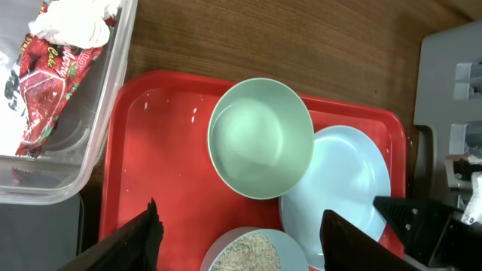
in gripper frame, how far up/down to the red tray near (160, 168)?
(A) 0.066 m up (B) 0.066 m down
B
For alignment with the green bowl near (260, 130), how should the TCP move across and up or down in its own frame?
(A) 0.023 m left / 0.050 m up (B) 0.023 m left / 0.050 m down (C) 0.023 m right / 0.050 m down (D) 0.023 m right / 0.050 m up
C
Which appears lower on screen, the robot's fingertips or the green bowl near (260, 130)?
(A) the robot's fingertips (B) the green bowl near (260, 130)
A
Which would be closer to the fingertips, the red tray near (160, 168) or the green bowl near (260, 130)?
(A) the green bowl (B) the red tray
B
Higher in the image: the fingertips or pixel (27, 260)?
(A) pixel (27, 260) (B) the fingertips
B
